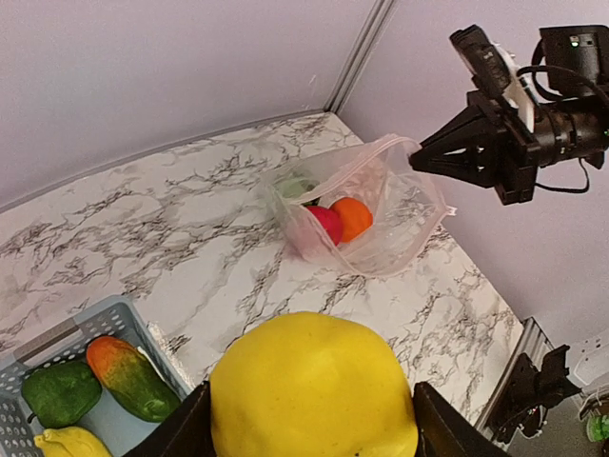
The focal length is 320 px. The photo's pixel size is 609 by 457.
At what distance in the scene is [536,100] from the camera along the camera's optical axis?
0.626 ft

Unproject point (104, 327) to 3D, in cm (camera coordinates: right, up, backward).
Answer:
(-22.7, -10.2, -29.4)

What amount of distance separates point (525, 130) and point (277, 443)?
0.855 ft

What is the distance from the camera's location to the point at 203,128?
0.59m

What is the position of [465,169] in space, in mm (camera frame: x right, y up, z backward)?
(140, 58, -264)

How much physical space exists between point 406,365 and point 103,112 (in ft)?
2.01

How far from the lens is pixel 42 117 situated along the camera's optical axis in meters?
0.33

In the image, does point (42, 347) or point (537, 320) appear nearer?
point (42, 347)

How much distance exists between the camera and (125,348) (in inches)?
11.41

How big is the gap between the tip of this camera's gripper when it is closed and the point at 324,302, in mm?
377

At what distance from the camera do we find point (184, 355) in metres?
0.36

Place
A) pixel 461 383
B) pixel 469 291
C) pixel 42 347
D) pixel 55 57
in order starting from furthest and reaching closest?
pixel 469 291
pixel 461 383
pixel 55 57
pixel 42 347

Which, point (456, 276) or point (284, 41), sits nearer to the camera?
point (284, 41)

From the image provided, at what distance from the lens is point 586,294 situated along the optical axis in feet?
1.64

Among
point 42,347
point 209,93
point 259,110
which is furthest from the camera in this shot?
point 259,110

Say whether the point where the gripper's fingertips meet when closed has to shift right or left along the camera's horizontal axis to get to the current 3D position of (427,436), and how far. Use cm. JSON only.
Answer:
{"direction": "right", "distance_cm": 3.2}

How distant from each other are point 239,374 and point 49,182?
54.0 cm

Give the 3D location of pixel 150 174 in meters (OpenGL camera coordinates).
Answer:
(-0.267, 0.100, -0.487)

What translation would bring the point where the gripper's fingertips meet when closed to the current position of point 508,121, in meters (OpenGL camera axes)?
(0.165, 0.148, -0.130)

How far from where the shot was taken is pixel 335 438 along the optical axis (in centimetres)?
7.1

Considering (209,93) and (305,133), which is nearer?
(209,93)

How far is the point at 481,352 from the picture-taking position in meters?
0.51

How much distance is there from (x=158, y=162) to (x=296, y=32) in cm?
35.4

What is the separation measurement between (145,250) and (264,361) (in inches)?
15.54

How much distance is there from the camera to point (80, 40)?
0.959 feet

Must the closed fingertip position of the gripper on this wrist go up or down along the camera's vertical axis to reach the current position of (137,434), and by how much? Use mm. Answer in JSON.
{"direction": "down", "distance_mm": 172}

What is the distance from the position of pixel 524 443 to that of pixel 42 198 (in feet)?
3.10
